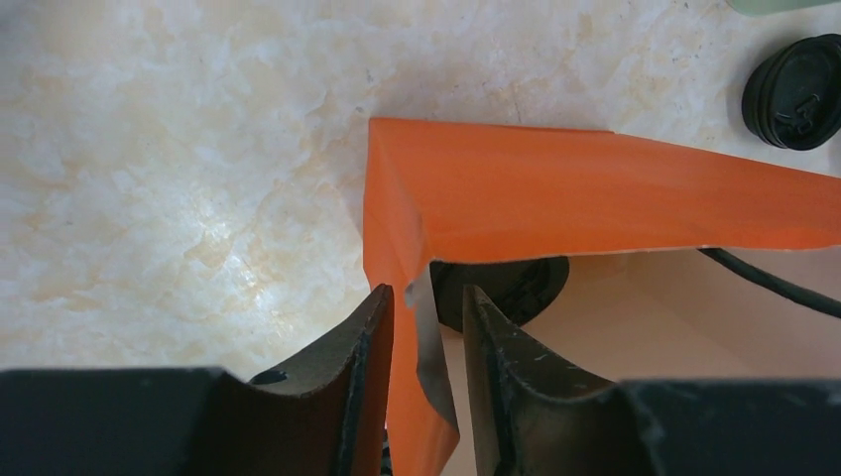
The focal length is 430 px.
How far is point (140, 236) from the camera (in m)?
0.34
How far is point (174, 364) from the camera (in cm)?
37.7
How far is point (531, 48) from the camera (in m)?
0.34
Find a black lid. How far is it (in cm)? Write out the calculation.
Position in the image: (792, 89)
Edge pixels: (791, 45), (791, 148)
Size in the image = 148 - 45 = 103 px
True size ≈ 8.7 cm
Depth = focal length × true size / size in the image = 430 × 8.7 / 103 = 36.3 cm
